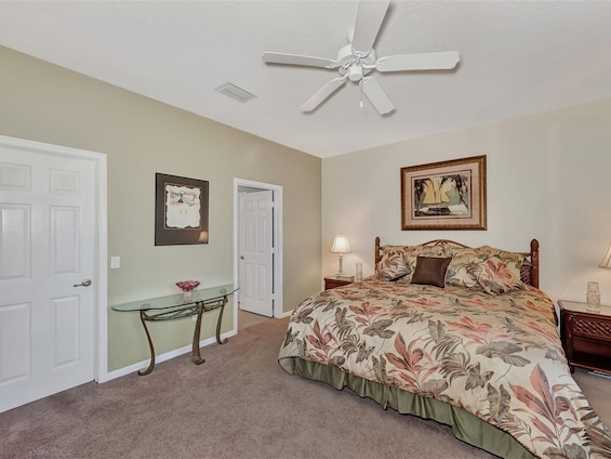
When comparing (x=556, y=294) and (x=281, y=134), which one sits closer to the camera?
(x=556, y=294)

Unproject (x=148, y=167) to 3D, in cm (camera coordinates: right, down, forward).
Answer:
(-163, -65, 315)

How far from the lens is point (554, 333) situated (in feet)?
6.44

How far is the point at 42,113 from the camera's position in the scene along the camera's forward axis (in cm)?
252

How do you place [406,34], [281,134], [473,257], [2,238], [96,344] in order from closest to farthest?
[406,34] < [2,238] < [96,344] < [473,257] < [281,134]

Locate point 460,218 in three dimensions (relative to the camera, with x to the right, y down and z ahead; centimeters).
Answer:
(210, -15, 388)

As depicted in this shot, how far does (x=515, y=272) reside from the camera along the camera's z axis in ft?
10.2

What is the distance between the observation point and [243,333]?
4.00 metres

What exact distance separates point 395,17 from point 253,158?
272 cm

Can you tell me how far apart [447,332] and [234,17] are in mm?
2534

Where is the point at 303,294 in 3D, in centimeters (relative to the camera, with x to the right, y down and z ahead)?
(-2, 112, 505)

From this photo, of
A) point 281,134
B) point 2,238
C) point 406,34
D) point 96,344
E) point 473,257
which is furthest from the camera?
point 281,134

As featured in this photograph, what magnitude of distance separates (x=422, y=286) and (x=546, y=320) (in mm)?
1222

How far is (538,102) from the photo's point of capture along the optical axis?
3037 mm

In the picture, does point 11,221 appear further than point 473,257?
No

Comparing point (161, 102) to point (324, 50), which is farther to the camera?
point (161, 102)

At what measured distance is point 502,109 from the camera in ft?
10.6

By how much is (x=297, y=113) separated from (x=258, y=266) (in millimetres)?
2563

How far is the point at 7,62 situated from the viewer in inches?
93.0

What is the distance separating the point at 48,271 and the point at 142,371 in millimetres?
1233

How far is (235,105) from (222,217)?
4.48ft

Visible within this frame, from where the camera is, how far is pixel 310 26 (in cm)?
199

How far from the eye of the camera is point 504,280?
297 centimetres
